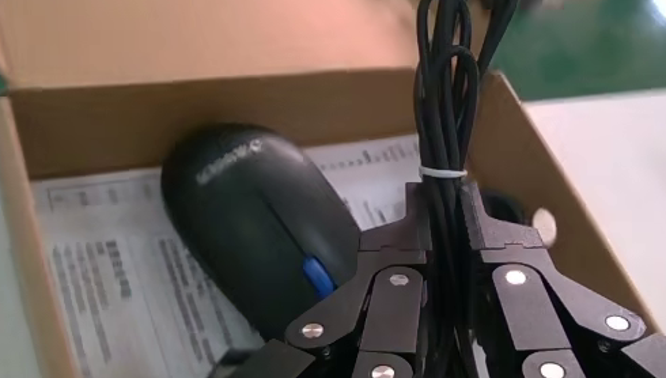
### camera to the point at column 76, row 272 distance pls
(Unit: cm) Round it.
The point at column 76, row 272 sits about 25 cm away.

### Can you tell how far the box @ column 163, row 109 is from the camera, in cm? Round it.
Looks like 26 cm.

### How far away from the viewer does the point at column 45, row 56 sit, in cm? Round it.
It's 24 cm away.

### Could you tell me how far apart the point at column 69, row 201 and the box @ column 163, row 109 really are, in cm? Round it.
Straight line: 6 cm.

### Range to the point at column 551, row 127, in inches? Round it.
Somewhere near 16 in.

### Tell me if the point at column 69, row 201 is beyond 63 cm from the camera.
no

